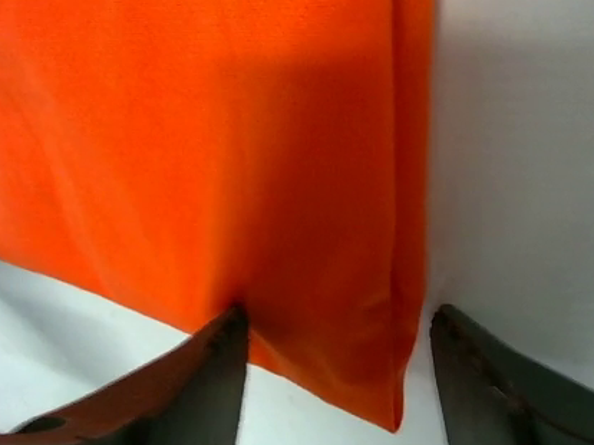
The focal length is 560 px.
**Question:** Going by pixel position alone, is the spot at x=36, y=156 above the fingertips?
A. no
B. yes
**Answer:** B

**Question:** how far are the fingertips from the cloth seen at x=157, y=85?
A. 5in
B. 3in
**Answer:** B

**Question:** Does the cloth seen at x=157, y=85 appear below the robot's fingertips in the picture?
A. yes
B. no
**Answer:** B

